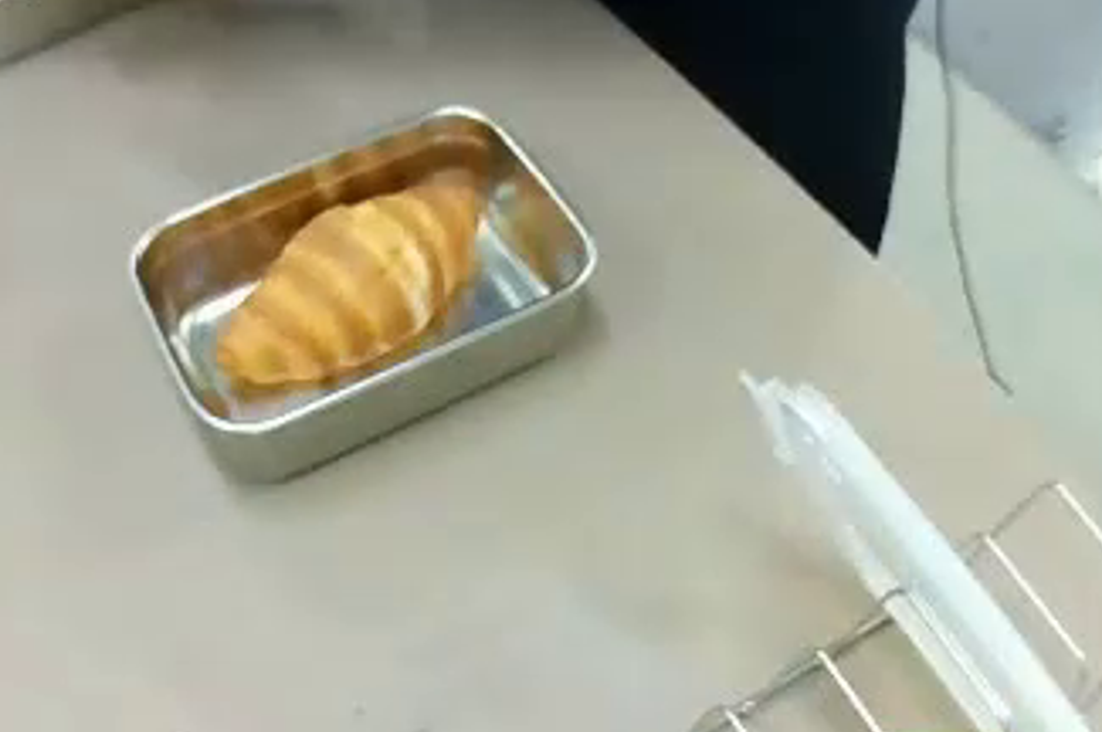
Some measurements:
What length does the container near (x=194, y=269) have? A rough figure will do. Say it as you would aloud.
nineteen centimetres
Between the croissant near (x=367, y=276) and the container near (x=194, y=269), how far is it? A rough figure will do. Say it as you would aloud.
eight centimetres
